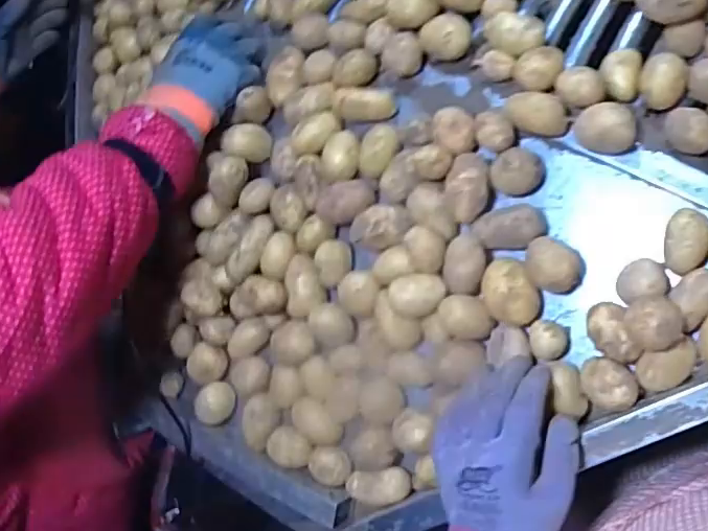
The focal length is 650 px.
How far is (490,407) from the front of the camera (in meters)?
0.414

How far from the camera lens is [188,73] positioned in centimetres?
57.5

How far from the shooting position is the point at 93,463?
1.972 ft

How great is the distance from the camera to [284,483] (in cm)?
54.1

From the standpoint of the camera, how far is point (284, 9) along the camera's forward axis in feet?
2.030

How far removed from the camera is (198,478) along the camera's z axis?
0.774 meters

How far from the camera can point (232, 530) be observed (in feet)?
2.497

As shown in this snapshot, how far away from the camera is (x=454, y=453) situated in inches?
16.66

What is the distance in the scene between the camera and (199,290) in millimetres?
591
